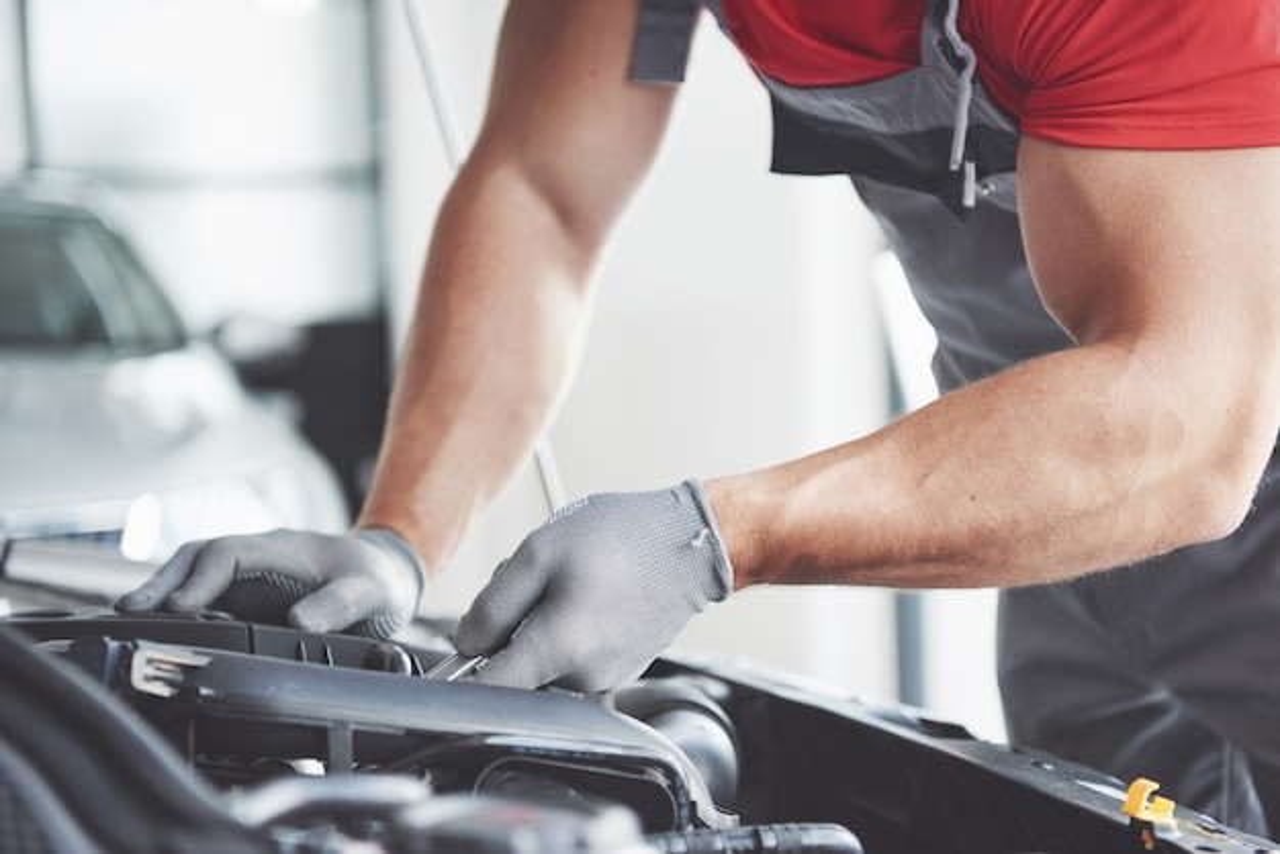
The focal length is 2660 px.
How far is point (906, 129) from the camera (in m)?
1.662
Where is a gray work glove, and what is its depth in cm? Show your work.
Location: (293, 581)
Endpoints: (117, 601), (424, 581)
Apparent size = sqrt((424 - 117)^2 + (601 - 581)^2) = 308 px
Real size ≈ 18.0 cm
Depth = focal length * real size / apparent size = 2660 * 18.0 / 308 = 155.5 cm
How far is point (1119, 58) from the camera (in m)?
1.424
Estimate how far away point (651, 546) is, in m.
1.374
